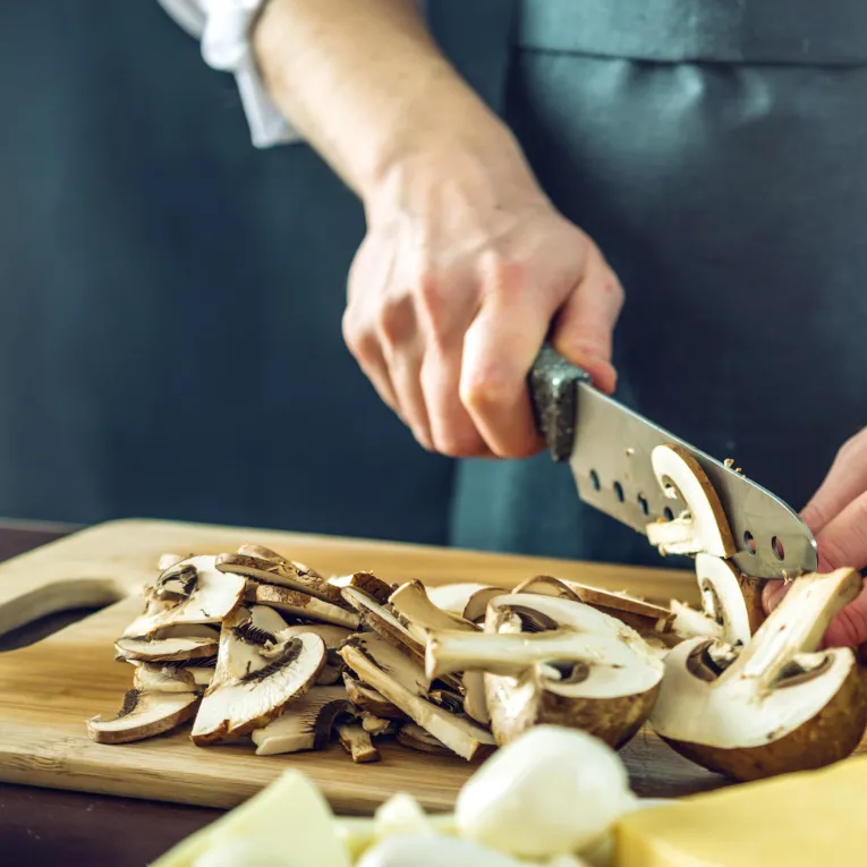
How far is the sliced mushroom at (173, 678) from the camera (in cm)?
88.6
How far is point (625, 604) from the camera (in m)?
0.92
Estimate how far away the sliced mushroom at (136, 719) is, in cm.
87.2
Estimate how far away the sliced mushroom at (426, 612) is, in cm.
86.5
